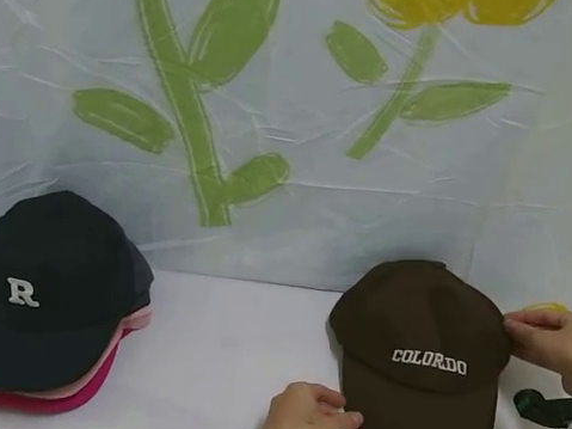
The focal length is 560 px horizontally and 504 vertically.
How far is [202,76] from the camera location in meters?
0.57

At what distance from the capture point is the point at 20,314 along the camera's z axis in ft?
1.81

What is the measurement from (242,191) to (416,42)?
0.25 metres

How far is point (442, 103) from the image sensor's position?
1.857 feet

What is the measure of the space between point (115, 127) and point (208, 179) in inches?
4.89

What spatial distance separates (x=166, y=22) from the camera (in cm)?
53.6

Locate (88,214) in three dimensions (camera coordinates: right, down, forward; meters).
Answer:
(-0.218, 0.000, 0.594)

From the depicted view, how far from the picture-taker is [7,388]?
54.6 cm

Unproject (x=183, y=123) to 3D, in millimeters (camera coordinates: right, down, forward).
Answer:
(-114, -111, 613)

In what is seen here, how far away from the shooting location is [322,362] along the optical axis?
0.67 m

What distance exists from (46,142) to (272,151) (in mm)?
267

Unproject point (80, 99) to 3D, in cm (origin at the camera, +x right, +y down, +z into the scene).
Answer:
(-22.2, -13.9, 58.9)

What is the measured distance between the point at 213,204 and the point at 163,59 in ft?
0.65

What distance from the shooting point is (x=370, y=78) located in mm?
550

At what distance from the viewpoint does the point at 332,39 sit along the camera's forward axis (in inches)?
20.70

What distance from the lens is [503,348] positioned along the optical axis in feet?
2.12
